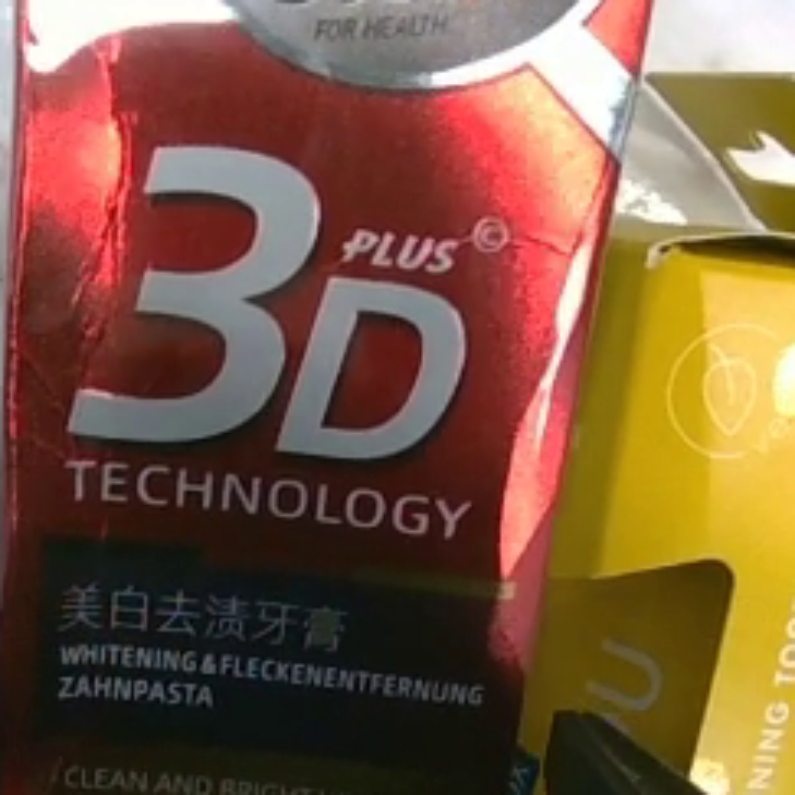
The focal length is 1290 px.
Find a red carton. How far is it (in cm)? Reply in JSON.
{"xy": [335, 14], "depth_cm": 10.3}
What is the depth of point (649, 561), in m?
0.130
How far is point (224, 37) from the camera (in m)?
0.103
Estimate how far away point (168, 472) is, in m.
0.113
